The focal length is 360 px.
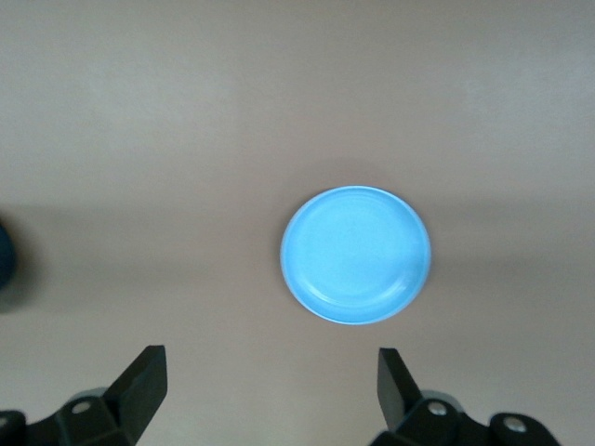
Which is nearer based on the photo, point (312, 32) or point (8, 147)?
point (312, 32)

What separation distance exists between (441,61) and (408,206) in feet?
0.610

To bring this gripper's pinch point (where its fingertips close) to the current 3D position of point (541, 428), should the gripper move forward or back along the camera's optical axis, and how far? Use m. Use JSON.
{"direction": "back", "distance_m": 0.069}

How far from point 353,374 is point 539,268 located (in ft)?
1.016

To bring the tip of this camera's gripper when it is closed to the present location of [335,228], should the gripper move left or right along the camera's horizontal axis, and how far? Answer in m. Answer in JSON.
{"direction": "right", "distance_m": 0.060}

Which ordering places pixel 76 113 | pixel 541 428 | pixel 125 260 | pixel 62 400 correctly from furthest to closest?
pixel 62 400 > pixel 125 260 > pixel 76 113 > pixel 541 428

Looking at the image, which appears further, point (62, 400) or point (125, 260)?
point (62, 400)

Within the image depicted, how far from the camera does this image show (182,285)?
1.764 ft

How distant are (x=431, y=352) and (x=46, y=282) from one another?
59.8cm

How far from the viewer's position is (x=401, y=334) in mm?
534

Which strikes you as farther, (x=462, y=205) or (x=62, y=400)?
(x=62, y=400)

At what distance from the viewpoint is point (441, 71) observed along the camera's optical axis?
1.477 ft

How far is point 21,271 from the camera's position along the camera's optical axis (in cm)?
54.9

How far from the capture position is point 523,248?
1.627ft

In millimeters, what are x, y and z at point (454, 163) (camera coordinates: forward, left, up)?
(477, -205, 82)

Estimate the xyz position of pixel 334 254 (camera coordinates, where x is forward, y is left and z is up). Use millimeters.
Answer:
(513, -49, -42)

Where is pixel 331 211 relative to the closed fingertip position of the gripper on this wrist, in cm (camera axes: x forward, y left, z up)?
(33.4, -5.4, 7.8)

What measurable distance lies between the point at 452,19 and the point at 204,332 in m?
0.548

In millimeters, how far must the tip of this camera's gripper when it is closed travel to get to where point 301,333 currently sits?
394

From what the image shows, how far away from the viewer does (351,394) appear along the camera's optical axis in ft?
1.836

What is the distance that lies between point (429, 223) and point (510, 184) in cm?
11.7

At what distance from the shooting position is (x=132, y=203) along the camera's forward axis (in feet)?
1.684

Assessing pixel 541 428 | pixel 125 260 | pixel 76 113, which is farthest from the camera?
pixel 125 260

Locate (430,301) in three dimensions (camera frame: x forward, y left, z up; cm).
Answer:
(52.1, -19.0, -11.2)

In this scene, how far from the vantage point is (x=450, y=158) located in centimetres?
47.5

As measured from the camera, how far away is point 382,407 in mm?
139

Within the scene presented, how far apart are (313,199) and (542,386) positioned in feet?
1.472
